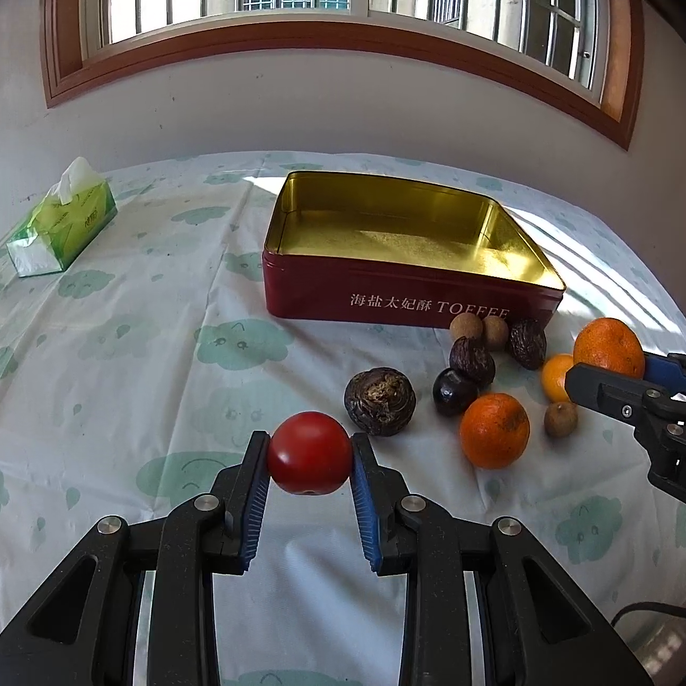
- the red tomato_width: 28 mm
- straight-line distance the red tomato at (310, 455) to the green tissue pack at (78, 206): 390 mm
- the green tissue pack vs the red tomato farther: The green tissue pack
